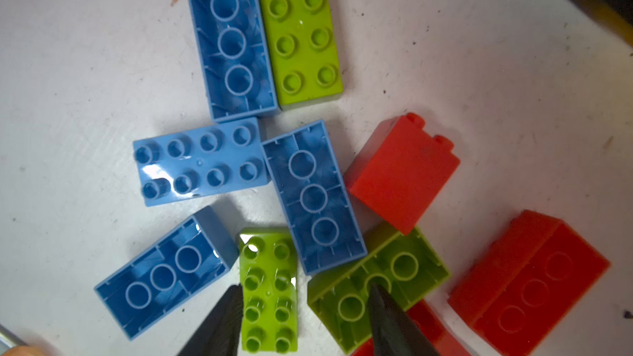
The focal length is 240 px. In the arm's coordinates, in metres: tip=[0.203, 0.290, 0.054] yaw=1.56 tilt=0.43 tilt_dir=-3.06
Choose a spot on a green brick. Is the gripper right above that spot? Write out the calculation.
Green brick: at (267, 247)
Going straight down, the gripper lands at: (301, 273)
Gap right in the image ≈ -0.019 m
Gap up in the image ≈ 0.006 m
Image right, in the arm's axes = (cos(yaw), sin(yaw)) = (cos(1.56), sin(1.56)) = (0.011, 1.000)
Image up, in the arm's axes = (-sin(yaw), cos(yaw)) = (-1.000, 0.011)
Move = gap right × image right + gap up × image up = -0.019 × (0.011, 1.000) + 0.006 × (-1.000, 0.011) = (-0.006, -0.019) m
Goal = tip + move = (0.203, 0.290) + (-0.006, -0.019) = (0.197, 0.271) m
Length of the move = √((-0.006)² + (-0.019)²) = 0.01992 m
Lined up (within 0.02 m)? 0.01992 < 0.02, so yes
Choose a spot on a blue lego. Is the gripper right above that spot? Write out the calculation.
Blue lego: at (298, 154)
Going straight down, the gripper lands at: (301, 273)
Gap right in the image ≈ -0.002 m
Gap up in the image ≈ 0.053 m
Image right, in the arm's axes = (cos(yaw), sin(yaw)) = (cos(1.56), sin(1.56)) = (0.011, 1.000)
Image up, in the arm's axes = (-sin(yaw), cos(yaw)) = (-1.000, 0.011)
Move = gap right × image right + gap up × image up = -0.002 × (0.011, 1.000) + 0.053 × (-1.000, 0.011) = (-0.053, -0.001) m
Goal = tip + move = (0.203, 0.290) + (-0.053, -0.001) = (0.150, 0.289) m
Length of the move = √((-0.053)² + (-0.001)²) = 0.053 m
Lined up (within 0.02 m)? 0.053 ≥ 0.02, so no
